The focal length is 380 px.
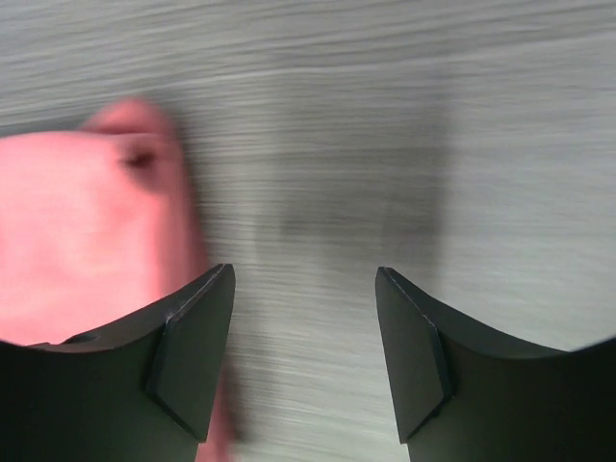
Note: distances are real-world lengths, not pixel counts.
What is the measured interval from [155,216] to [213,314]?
56mm

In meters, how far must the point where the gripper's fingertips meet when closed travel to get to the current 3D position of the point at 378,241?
0.035

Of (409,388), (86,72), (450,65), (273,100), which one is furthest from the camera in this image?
(86,72)

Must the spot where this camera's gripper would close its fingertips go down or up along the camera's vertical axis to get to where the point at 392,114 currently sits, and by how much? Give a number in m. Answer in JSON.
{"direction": "up", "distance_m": 0.062}

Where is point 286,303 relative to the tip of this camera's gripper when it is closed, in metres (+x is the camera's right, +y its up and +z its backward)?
(-0.008, -0.016, -0.028)

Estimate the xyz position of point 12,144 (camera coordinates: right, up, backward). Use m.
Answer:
(-0.124, 0.036, -0.156)

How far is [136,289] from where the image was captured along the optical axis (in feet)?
0.529

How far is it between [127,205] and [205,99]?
0.181 ft

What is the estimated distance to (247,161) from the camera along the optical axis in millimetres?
163

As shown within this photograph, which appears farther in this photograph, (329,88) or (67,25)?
(67,25)

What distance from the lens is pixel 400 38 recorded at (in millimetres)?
134

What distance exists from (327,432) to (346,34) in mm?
184

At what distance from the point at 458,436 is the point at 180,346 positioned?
6.4 centimetres

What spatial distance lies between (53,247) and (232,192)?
0.270 ft

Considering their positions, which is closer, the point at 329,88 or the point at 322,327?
the point at 329,88

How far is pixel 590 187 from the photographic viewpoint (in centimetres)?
12.9

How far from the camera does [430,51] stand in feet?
0.433

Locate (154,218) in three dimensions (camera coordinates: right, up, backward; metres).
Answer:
(-0.063, 0.005, -0.152)

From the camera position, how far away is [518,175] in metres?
0.135

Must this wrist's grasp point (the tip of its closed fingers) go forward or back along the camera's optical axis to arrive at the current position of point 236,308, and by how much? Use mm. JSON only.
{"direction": "forward", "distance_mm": 37}

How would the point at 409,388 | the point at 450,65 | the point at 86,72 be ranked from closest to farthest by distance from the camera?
the point at 409,388 → the point at 450,65 → the point at 86,72

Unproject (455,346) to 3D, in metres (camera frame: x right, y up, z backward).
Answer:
(0.028, -0.022, -0.071)

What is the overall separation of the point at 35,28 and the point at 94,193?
97 millimetres

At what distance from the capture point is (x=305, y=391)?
0.188 meters

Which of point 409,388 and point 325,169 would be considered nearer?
point 409,388

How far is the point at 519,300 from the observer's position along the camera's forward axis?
0.146 m

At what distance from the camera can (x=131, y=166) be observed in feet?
0.476
